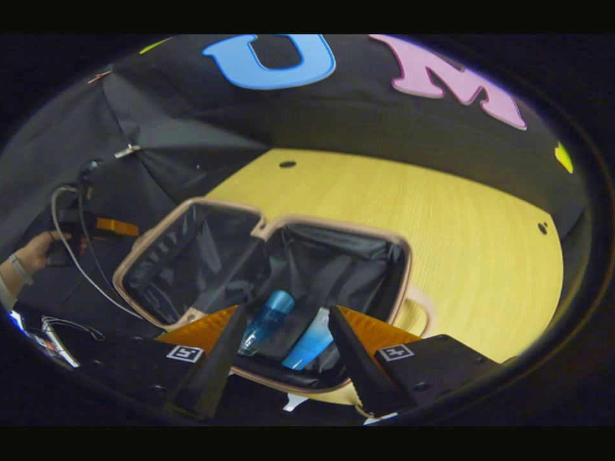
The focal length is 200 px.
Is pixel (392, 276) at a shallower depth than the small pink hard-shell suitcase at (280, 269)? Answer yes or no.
yes

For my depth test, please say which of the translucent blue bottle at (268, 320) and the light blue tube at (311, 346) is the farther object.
translucent blue bottle

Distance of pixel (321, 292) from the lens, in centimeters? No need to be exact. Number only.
29

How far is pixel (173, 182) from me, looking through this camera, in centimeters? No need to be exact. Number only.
54

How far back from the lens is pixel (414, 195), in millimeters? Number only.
455

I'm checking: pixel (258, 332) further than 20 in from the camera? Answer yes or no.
no

